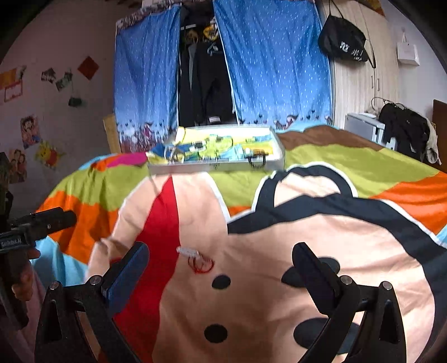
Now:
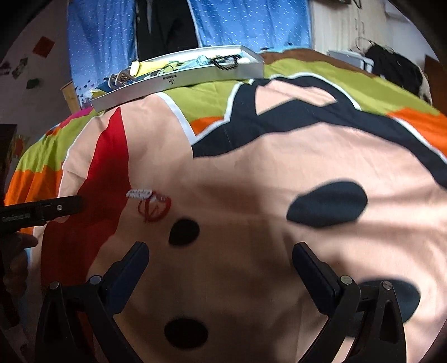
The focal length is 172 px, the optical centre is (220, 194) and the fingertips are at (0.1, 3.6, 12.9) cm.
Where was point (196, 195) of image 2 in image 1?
[228, 260]
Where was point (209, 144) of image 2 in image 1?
[239, 226]
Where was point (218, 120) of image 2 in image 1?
[247, 209]
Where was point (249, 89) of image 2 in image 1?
[271, 183]
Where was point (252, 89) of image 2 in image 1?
[274, 184]
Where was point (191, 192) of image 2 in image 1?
[225, 257]
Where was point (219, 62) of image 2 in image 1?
[252, 161]
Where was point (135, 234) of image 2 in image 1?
[188, 280]
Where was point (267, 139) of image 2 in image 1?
[277, 227]
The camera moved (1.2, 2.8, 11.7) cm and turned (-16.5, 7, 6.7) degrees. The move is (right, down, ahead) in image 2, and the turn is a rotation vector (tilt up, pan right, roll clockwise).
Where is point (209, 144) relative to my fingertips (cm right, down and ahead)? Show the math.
In image 1: (239, 226)
Lens distortion: small
Corrected for the turn = (239, 226) rotated by (16.5, -7, -6.7) degrees = (218, 175)
Disparity in y = 175 - 144 = 31 px
Pixels from centre = 175 - 194 = -19 px
Depth = (focal length * move down - pixels from centre * move ahead) / disparity = (172 * 2.8 - (-19) * 11.7) / 31 = (481.6 - (-222.3)) / 31 = 703.9 / 31 = 22.7 cm
Right of the camera: about -1.5 cm
Down from the camera: about -6.8 cm
Offset = (right, down, depth) - fingertips = (-1.5, -6.8, 22.7) - (0.1, 3.6, 12.9) = (-1.6, -10.4, 9.8) cm
Would closing now pinch that exact spot? no
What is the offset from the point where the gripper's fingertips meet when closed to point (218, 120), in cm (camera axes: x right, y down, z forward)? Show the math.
In image 1: (247, 209)
Lens distortion: too large to triangulate
Depth: about 22.0 cm
Right of the camera: about -0.3 cm
Down from the camera: about -10.2 cm
Offset = (right, down, depth) - fingertips = (-0.3, -10.2, 22.0) - (0.1, 3.6, 12.9) = (-0.4, -13.8, 9.1) cm
Would closing now pinch that exact spot? no
